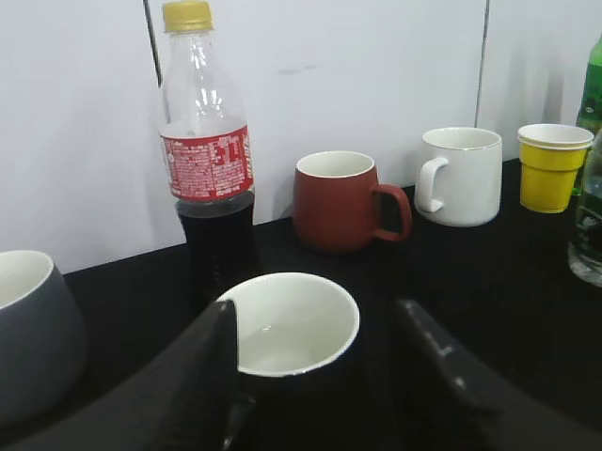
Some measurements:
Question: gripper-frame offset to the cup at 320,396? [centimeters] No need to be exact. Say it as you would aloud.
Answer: Right one centimetre, down eight centimetres, forward seven centimetres.

